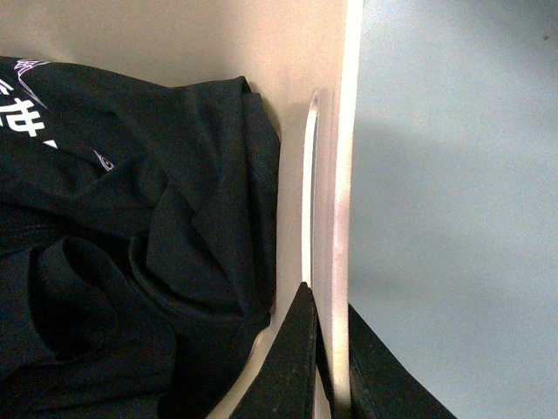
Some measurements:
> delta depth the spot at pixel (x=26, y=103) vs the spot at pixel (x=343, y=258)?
6.3 in.
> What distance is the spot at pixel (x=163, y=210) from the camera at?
8.3 in.
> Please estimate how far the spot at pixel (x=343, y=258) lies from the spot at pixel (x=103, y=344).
8.5 in.
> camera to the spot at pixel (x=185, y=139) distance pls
8.2 in.
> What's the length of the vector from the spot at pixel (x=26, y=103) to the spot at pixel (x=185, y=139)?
4.6 in.
